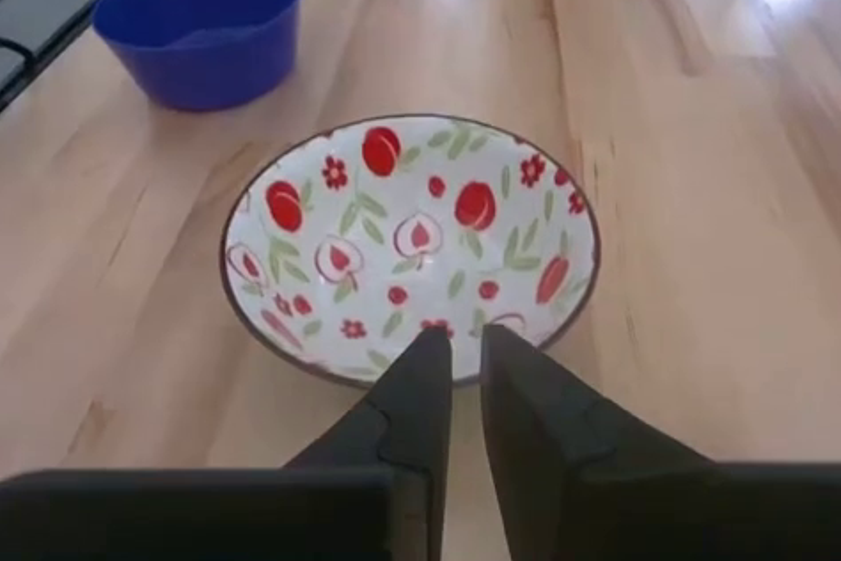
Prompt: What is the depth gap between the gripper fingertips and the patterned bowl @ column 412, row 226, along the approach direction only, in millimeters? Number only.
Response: 130

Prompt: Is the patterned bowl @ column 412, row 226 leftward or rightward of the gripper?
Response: left

